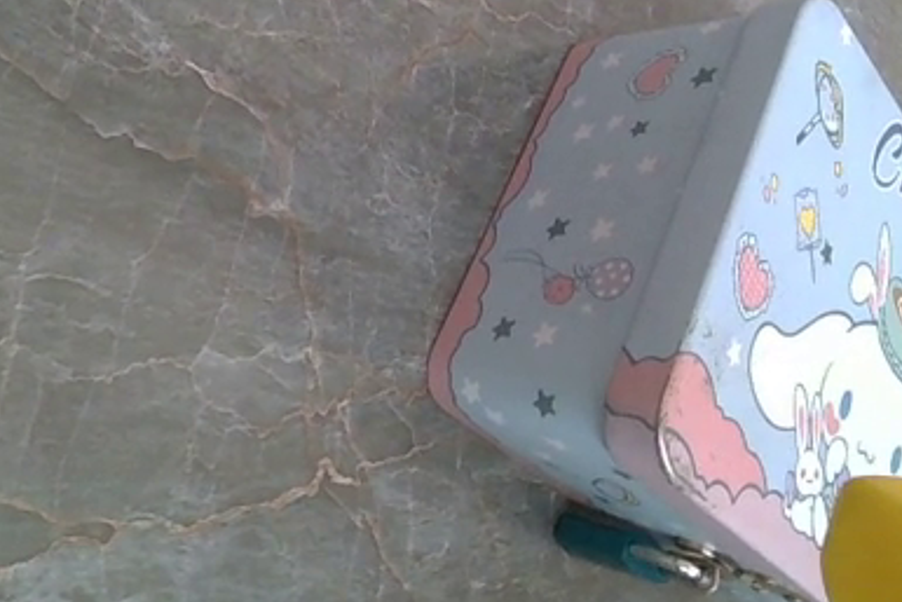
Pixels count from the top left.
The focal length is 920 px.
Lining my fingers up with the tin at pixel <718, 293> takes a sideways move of 7.6 centimeters to the right.
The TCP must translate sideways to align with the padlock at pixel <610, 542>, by 7.0 centimeters to the right.
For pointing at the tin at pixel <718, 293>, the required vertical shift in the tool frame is down.
